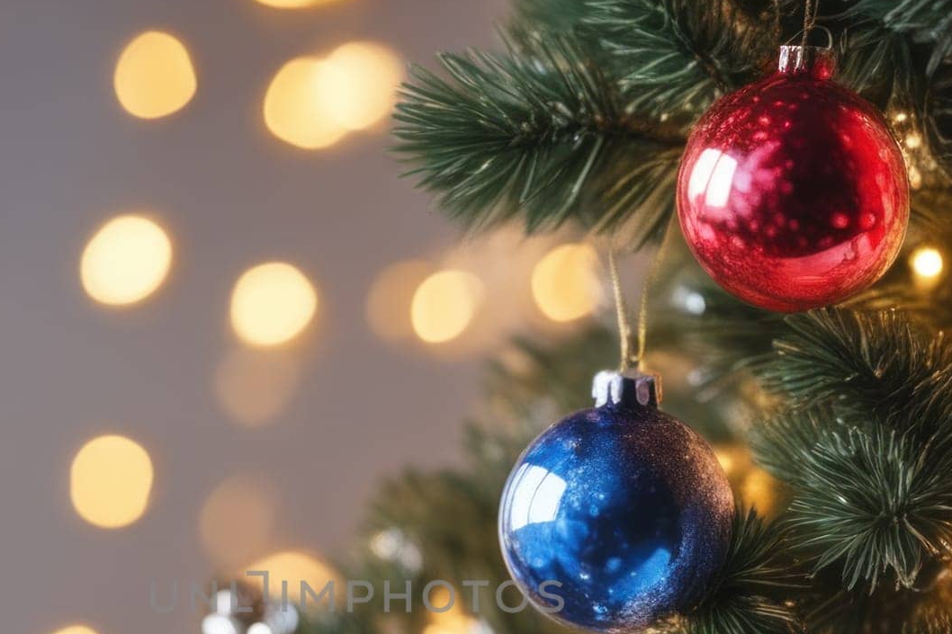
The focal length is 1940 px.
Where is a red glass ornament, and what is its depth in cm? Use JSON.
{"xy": [794, 188], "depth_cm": 47.3}
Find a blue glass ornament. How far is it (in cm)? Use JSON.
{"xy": [617, 513], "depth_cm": 49.0}
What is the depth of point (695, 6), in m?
0.491
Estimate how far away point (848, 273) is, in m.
0.482
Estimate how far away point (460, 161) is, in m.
0.523
